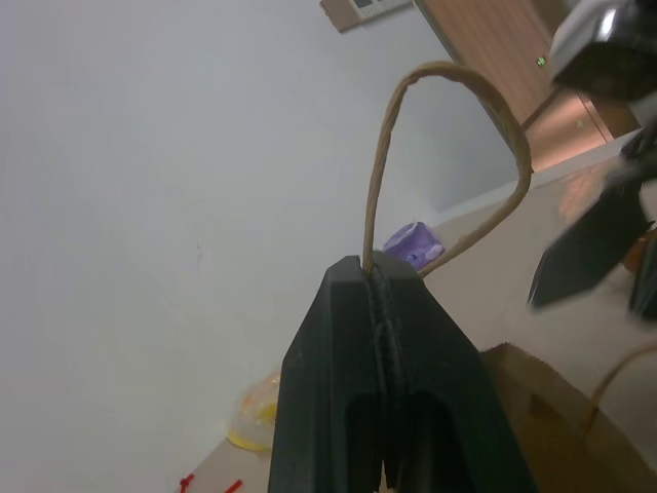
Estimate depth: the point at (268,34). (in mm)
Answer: 845 mm
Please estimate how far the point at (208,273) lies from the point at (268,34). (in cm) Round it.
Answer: 52 cm
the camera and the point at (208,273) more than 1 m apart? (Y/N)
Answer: N
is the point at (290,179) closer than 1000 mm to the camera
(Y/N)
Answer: Y
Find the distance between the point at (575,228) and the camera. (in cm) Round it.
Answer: 17 cm
